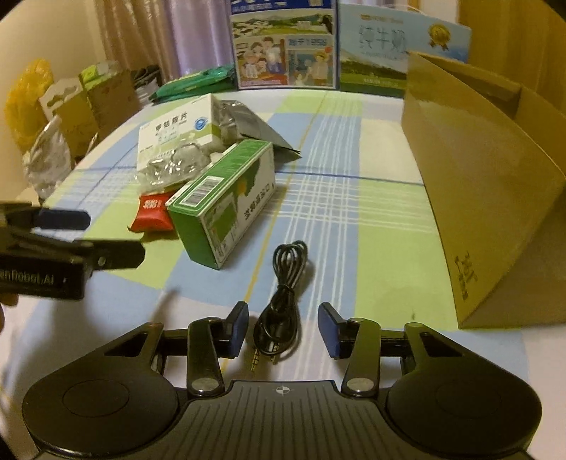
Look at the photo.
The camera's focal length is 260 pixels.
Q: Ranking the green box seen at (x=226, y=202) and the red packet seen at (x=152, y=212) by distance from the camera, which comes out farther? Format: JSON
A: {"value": "red packet"}
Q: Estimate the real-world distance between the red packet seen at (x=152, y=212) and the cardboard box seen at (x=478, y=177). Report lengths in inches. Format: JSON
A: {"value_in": 11}
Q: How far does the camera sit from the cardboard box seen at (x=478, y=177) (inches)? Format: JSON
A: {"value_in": 5}
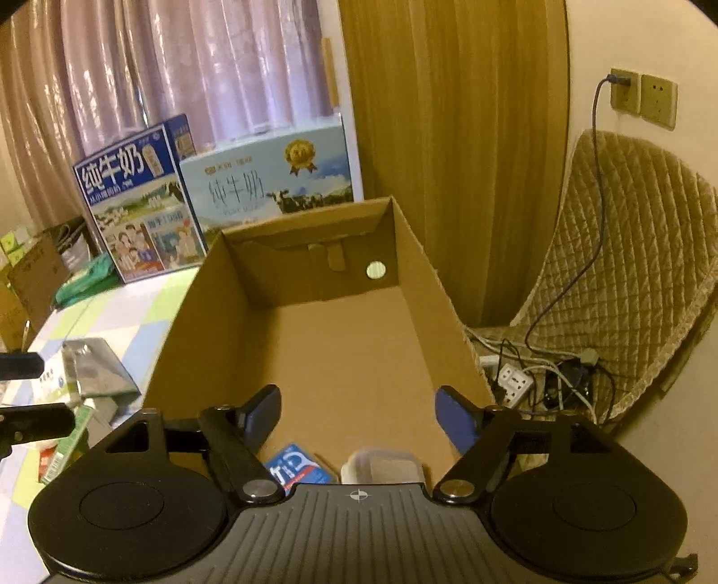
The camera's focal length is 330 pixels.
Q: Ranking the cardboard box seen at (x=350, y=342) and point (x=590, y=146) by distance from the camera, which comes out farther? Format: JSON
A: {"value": "point (x=590, y=146)"}
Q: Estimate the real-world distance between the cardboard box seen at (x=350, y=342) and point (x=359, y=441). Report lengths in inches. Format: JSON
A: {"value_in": 5}
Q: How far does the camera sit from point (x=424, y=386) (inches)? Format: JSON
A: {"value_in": 13}
